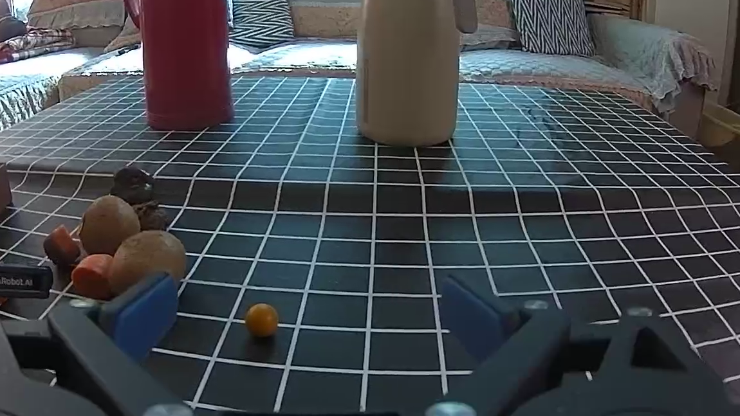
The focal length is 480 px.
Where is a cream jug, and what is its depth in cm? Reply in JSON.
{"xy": [417, 3], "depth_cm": 51.3}
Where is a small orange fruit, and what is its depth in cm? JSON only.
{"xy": [263, 319], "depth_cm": 29.2}
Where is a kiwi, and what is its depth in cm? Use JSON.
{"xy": [109, 221], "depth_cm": 36.3}
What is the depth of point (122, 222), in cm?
36.6
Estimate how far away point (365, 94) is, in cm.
57.7
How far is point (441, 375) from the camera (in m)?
0.259
